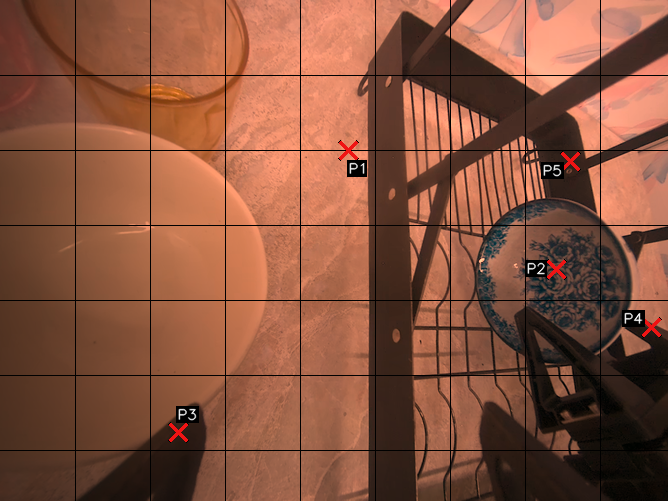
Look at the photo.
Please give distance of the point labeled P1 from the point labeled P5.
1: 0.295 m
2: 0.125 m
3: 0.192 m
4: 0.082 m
1
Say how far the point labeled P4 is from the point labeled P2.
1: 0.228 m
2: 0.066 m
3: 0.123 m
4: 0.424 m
2
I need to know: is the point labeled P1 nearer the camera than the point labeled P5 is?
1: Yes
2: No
1
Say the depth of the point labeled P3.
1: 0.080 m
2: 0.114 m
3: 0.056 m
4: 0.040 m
1
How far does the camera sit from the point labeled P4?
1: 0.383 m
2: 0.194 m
2
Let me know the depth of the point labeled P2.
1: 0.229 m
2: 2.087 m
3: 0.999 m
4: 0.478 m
1
